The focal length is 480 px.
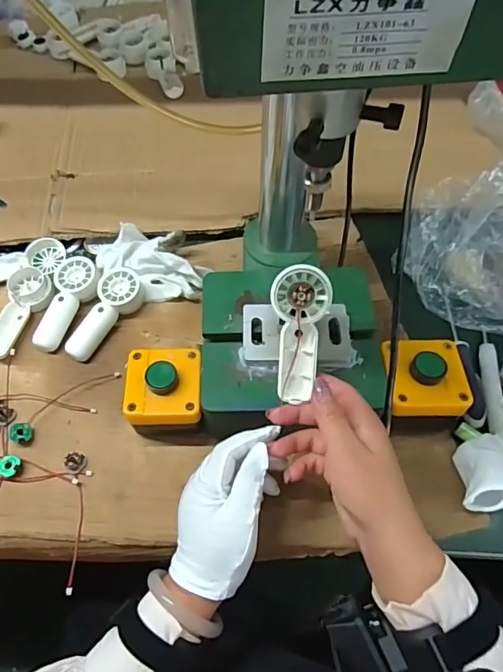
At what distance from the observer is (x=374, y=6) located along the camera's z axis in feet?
0.547

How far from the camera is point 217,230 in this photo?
58.3cm

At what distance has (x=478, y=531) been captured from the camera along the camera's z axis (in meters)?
0.415

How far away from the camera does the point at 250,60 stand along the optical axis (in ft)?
0.586

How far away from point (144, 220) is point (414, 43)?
456 millimetres

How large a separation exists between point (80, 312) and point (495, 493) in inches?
17.19

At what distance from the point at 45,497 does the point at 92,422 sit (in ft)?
0.262

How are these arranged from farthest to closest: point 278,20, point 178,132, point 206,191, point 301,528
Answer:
point 178,132 > point 206,191 > point 301,528 > point 278,20

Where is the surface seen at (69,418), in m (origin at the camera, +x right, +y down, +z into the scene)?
(-0.182, 0.083, 0.468)

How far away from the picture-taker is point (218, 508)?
1.171 ft

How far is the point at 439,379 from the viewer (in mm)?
429

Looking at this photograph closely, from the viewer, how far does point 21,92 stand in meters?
0.792

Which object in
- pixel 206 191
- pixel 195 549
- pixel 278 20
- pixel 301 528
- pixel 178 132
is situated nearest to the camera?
pixel 278 20

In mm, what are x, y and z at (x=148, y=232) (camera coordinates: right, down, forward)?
(-126, -125, 582)

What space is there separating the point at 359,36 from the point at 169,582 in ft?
1.232

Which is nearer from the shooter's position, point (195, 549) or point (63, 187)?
point (195, 549)

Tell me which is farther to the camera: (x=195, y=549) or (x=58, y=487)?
(x=58, y=487)

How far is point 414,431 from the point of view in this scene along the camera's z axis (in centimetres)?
47.0

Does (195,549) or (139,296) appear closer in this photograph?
(195,549)

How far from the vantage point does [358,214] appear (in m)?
0.607

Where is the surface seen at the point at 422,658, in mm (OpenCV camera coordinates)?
(109, 208, 314)

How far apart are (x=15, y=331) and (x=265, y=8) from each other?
0.445 m

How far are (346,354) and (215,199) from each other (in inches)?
11.21
